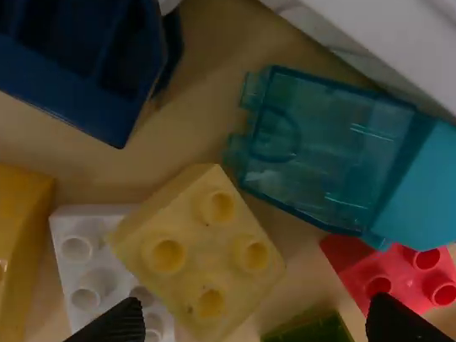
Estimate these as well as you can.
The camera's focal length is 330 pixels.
[request] left/right distance from the fingertips to the pale yellow block seen at 198,257
[reply] Left 0.6 inches
